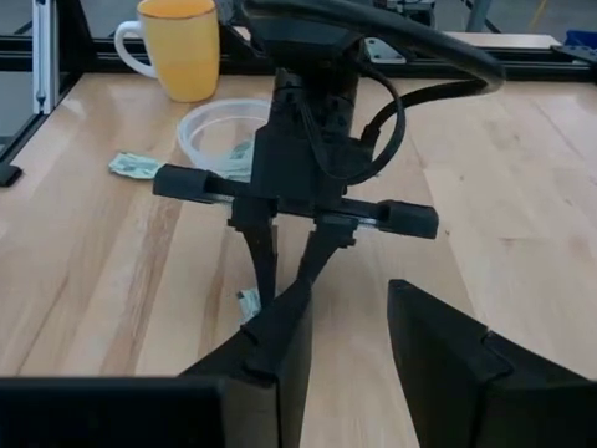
Q: Give the depth of the spot at pixel 32,135 relative to the camera. Reply in plain English.
A: I'd estimate 44.9 cm.
Q: Of the spot at pixel 205,212 and the spot at pixel 56,331, which lies nearer to the camera? Reply in plain English.
A: The spot at pixel 56,331, by the look of it.
Q: What's the depth of the spot at pixel 444,144 in this frame? Reply in plain English.
A: It's roughly 44.4 cm from the lens.
